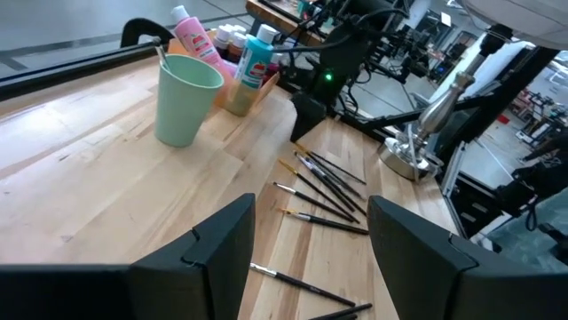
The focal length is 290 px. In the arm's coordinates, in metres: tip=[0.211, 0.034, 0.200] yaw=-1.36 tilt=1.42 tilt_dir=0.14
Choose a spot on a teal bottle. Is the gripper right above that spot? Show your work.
Teal bottle: at (258, 55)
Going straight down, the gripper lands: below the image
Error right in the image ~ -0.047 m
Error up in the image ~ 0.430 m
Image right, in the arm's axes = (cos(yaw), sin(yaw)) = (cos(-1.36), sin(-1.36)) = (0.209, -0.978)
Image up, in the arm's axes = (-sin(yaw), cos(yaw)) = (0.978, 0.209)
Move = error right * image right + error up * image up = -0.047 * (0.209, -0.978) + 0.430 * (0.978, 0.209) = (0.411, 0.136) m
Target = tip + move = (0.211, 0.034) + (0.411, 0.136) = (0.622, 0.170) m
Distance to move = sqrt(0.411**2 + 0.136**2) = 0.433 m
Lined up (within 0.02 m)? 0.433 >= 0.02, so no
